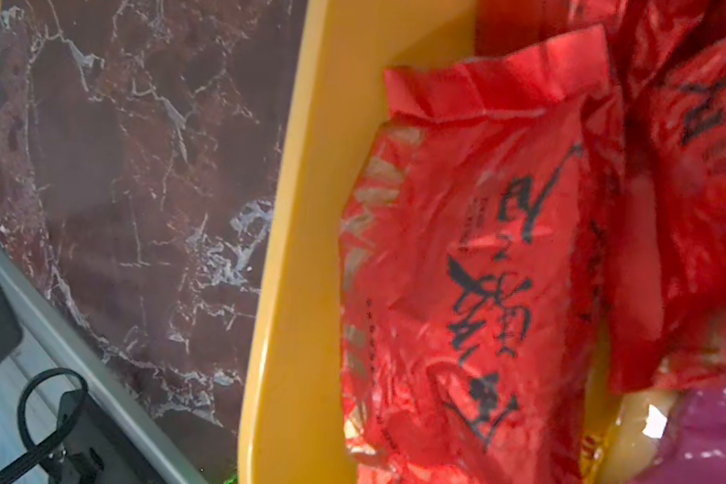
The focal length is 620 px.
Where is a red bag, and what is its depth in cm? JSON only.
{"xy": [484, 195], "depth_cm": 11.5}
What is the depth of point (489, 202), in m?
0.114
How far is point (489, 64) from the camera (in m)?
0.124
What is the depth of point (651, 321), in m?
0.117
